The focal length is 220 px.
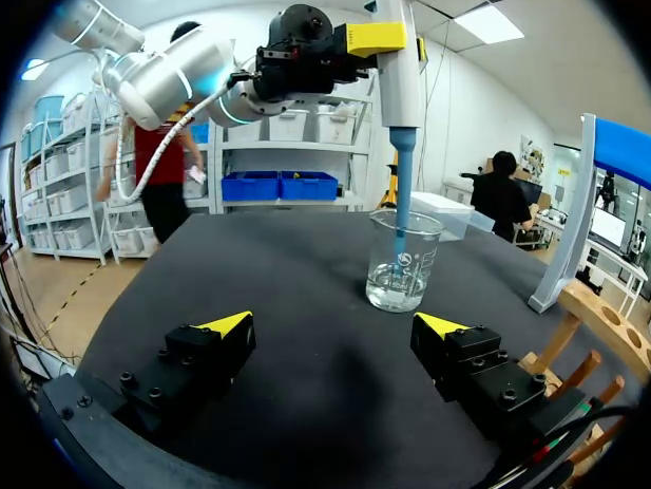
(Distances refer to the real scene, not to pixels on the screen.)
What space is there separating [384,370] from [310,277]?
5.26 inches

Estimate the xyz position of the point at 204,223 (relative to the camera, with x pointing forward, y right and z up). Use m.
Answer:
(0.378, -0.231, 0.038)

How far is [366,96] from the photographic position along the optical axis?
1.400 meters

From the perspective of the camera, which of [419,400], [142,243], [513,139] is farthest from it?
[513,139]

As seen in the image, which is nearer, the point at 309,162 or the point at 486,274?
the point at 486,274

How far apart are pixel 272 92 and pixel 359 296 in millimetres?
239

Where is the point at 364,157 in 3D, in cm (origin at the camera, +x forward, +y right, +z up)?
(200.2, 37.0, 82.9)

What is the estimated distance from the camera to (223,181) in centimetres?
138.9

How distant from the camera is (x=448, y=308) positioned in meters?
0.193

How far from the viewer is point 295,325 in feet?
0.563

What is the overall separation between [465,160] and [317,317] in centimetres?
306.9

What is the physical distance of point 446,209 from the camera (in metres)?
0.339

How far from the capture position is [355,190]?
2050mm

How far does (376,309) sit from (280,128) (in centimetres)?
153.1

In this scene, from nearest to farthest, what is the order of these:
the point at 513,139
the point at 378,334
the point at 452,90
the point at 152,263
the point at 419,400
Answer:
the point at 419,400 < the point at 378,334 < the point at 152,263 < the point at 452,90 < the point at 513,139

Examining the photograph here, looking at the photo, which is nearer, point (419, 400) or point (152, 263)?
point (419, 400)

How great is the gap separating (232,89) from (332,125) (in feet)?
4.555

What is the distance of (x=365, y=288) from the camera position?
0.226 m

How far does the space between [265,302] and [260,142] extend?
1.487 metres

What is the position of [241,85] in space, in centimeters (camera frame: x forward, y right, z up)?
(20.9, -10.7, 19.5)

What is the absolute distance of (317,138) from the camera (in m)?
1.580

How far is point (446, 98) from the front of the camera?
1974 mm
